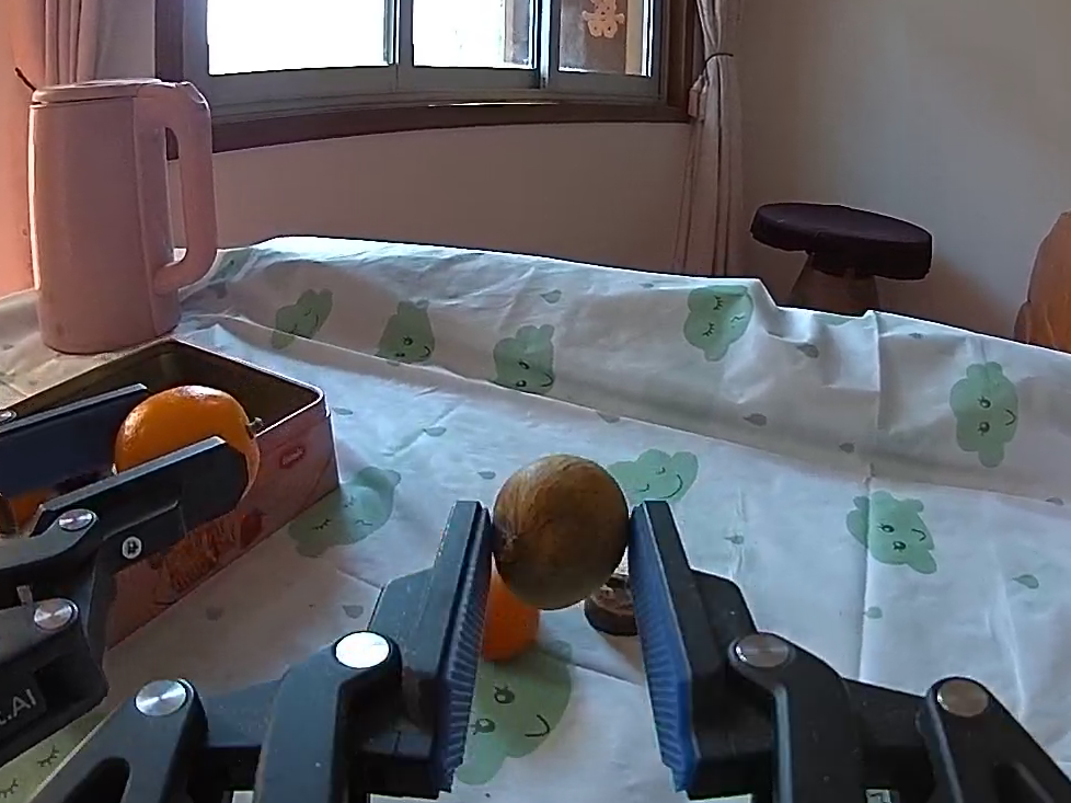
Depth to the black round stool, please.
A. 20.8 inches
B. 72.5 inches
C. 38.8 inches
B. 72.5 inches
